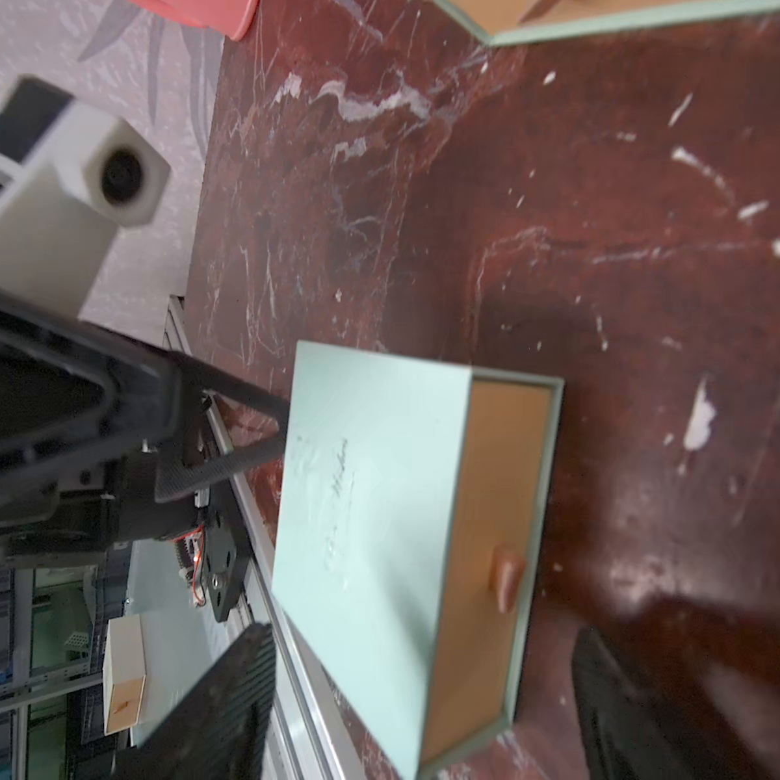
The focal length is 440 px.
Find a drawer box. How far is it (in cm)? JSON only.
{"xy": [417, 445], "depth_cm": 10.6}
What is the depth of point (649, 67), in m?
0.10
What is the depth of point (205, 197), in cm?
44.7
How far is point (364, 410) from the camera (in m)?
0.12
